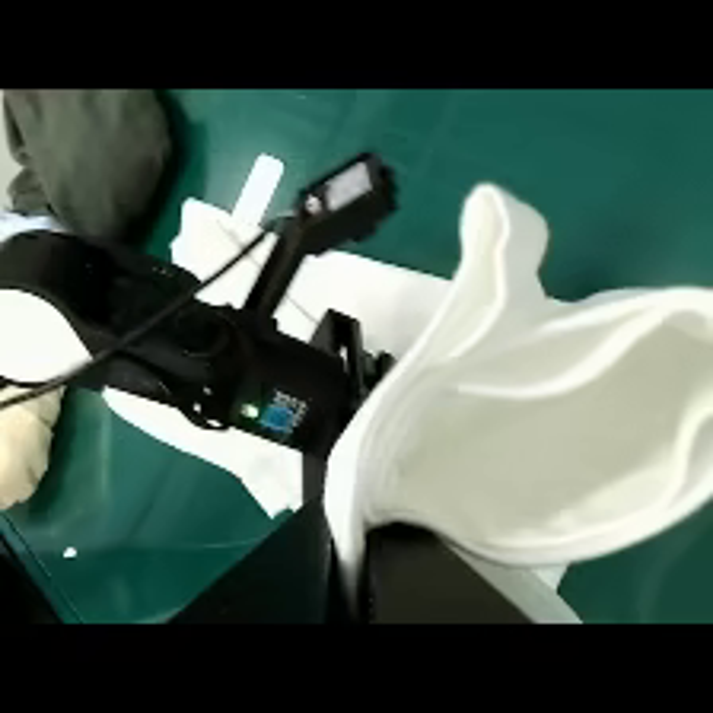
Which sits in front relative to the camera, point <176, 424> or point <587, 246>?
point <587, 246>
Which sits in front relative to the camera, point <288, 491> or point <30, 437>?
point <288, 491>
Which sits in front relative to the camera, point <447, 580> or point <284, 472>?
point <447, 580>
